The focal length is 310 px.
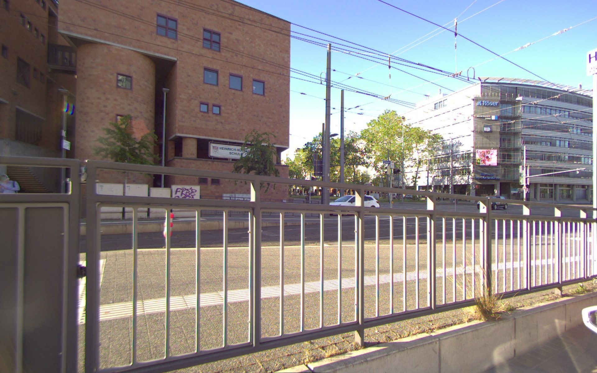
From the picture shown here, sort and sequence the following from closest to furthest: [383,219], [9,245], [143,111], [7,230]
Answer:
[9,245] < [7,230] < [383,219] < [143,111]

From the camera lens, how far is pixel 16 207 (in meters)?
10.6

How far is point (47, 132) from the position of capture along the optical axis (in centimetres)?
3356

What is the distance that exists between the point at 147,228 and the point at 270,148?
17.8 m

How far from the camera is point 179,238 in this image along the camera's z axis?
8.67m

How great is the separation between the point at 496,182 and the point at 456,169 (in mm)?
8098

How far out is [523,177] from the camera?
208 ft

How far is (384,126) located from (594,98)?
66106 mm

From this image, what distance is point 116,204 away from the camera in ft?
39.5

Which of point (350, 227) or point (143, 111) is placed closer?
point (350, 227)

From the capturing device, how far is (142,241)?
8.05 m

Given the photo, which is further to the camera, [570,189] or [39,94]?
[570,189]

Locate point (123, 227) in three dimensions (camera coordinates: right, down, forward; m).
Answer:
(-5.68, 1.21, 9.80)

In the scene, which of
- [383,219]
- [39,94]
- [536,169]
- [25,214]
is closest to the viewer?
[25,214]

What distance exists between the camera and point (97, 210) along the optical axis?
11.7 m

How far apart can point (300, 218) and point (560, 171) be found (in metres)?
81.4

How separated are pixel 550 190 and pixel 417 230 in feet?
249

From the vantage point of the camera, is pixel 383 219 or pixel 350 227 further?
pixel 383 219

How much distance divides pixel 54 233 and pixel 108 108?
19.7 metres

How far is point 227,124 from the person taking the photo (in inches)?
1207

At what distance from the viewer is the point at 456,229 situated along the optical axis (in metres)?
11.7

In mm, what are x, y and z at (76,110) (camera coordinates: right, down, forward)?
(-18476, -6244, 25280)

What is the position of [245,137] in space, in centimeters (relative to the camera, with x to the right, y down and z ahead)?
(-462, -414, 2569)
